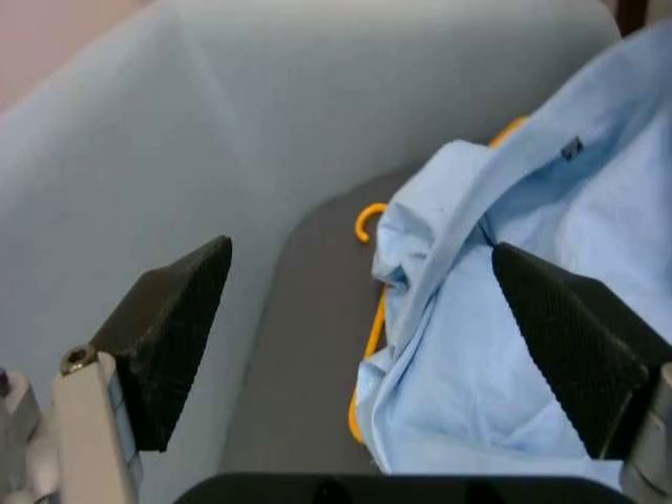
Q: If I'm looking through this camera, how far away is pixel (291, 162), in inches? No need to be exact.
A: about 24 inches
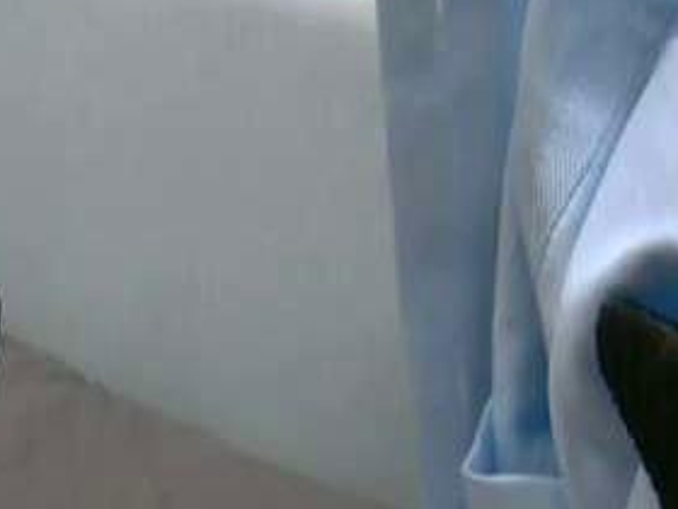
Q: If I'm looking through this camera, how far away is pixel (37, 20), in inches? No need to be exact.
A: about 26 inches
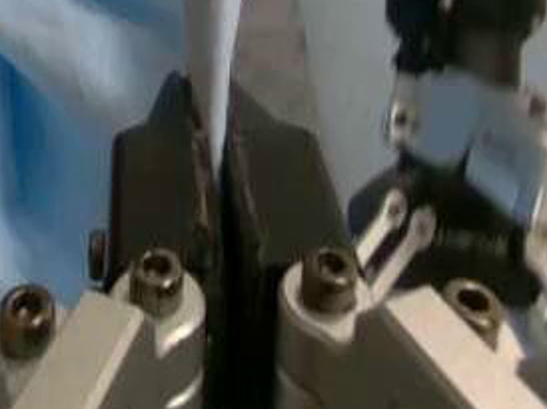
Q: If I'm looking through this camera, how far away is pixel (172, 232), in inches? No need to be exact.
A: about 4 inches
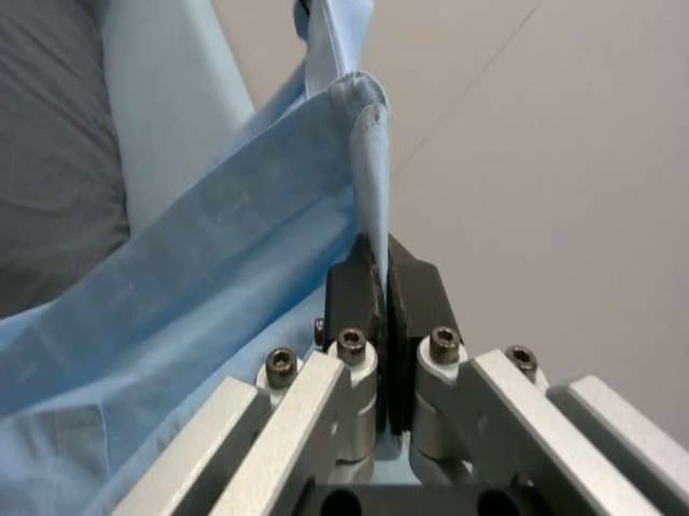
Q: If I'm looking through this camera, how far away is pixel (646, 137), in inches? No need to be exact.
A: about 21 inches
